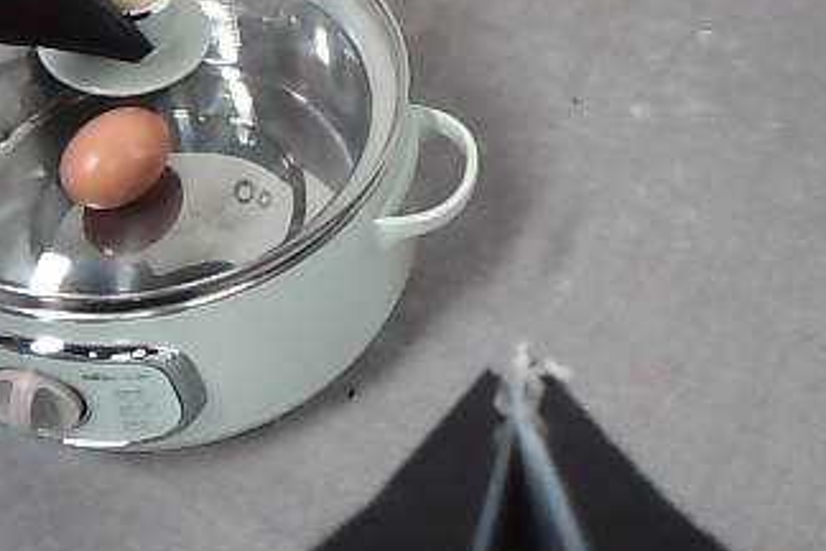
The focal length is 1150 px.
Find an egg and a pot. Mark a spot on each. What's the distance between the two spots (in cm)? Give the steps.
Egg: pixel (113, 159), depth ≈ 53.4 cm
Pot: pixel (182, 317), depth ≈ 45.2 cm
Gap across the image ≈ 8.5 cm
Depth gap = 53.4 − 45.2 = 8.2 cm
Straight-line distance = √(gap across the image² + depth gap²) = √(8.5² + 8.2²) = 11.8 cm
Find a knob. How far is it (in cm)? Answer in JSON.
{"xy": [34, 401], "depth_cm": 46.3}
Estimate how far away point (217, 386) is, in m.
0.490
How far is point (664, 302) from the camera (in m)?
0.624
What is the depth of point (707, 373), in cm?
60.0
